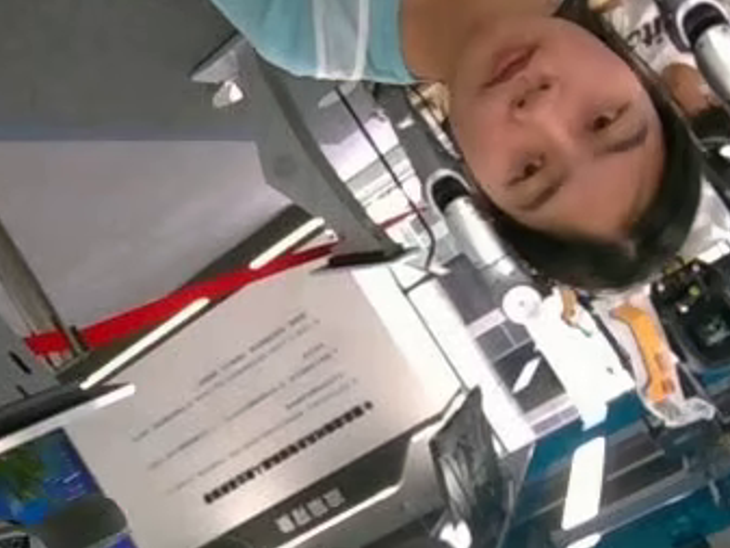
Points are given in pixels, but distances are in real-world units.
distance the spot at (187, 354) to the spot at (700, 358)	508.2 cm
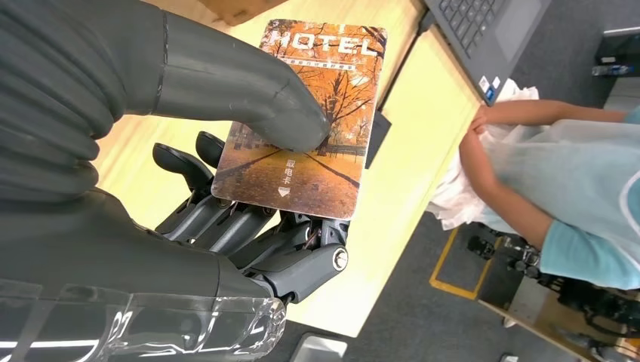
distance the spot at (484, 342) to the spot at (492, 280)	56.2 cm
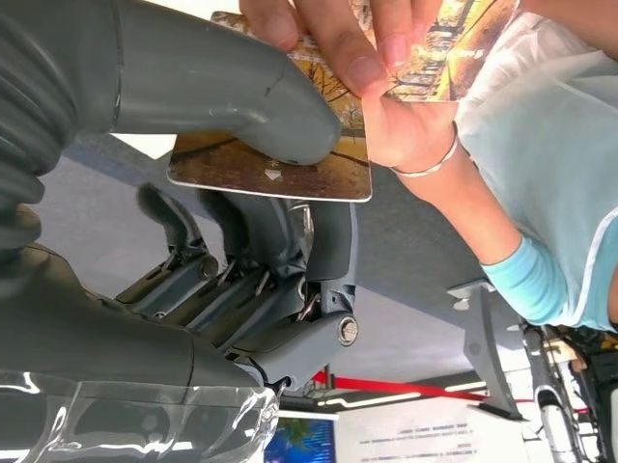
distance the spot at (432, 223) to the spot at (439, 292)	106.9 cm
